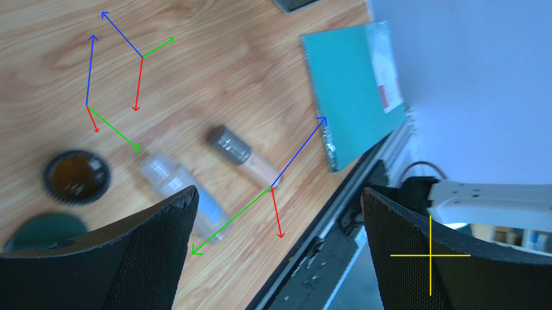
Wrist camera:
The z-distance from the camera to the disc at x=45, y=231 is 0.229 m.
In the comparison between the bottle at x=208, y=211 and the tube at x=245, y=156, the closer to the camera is the bottle.
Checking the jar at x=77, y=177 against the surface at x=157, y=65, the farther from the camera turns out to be the surface at x=157, y=65.
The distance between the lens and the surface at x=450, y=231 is 0.090 m.
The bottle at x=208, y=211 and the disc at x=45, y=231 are 0.135 m apart.
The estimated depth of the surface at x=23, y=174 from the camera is 0.222 m.
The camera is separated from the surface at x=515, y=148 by 0.634 m.
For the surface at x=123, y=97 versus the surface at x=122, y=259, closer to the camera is the surface at x=122, y=259.
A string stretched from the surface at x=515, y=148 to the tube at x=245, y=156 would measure 0.654 m.
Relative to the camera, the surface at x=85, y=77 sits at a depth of 0.248 m.
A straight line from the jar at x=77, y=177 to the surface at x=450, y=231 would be 0.253 m long.
